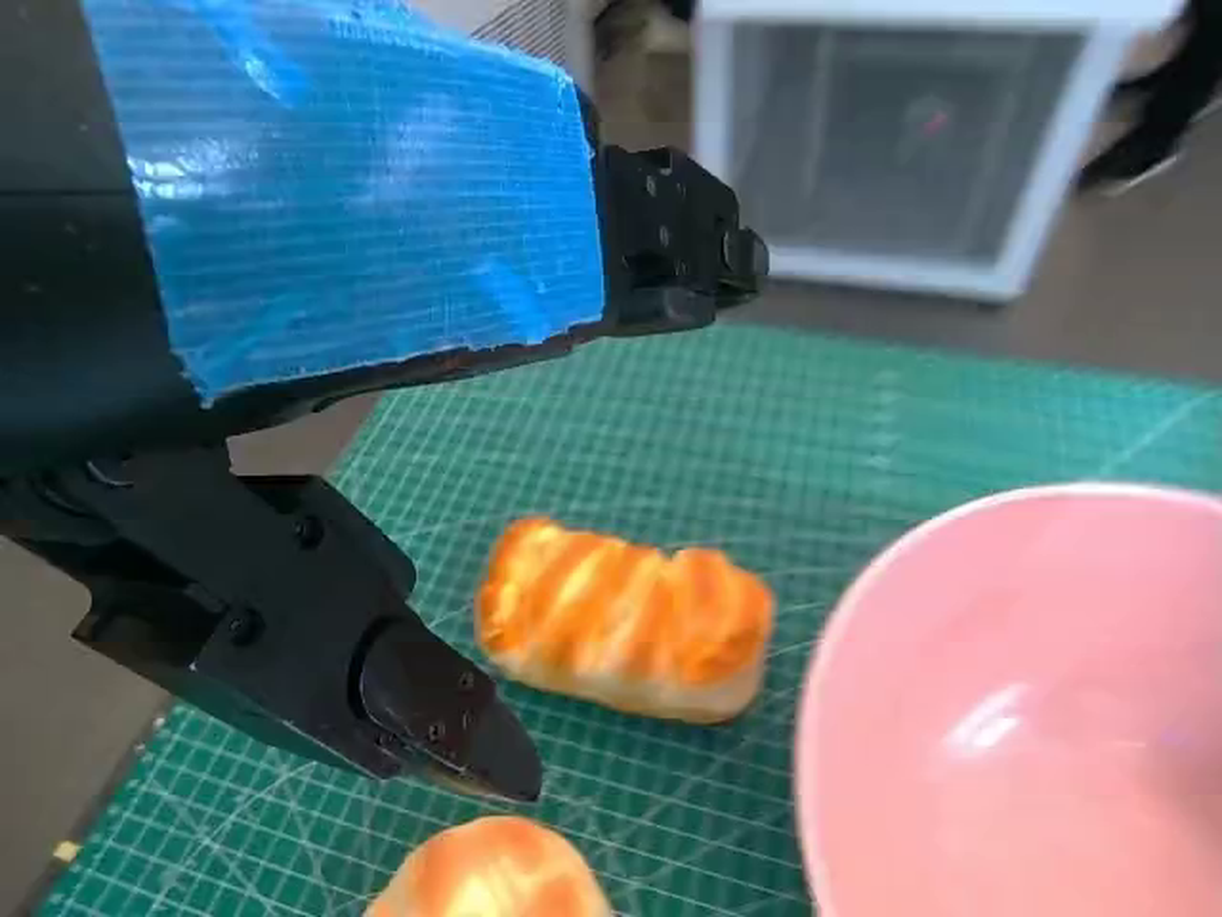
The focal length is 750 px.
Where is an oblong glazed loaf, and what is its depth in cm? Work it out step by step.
Location: (629, 616)
Edge pixels: (475, 596), (766, 648)
Span in pixels = sqrt((766 - 475)^2 + (648 - 596)^2) = 296 px
Physical span: about 10.7 cm
Distance from the camera = focal length * physical span / span in pixels = 750 * 10.7 / 296 = 27.1 cm
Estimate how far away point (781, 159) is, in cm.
137.8
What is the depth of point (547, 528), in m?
0.288
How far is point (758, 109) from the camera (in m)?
1.319
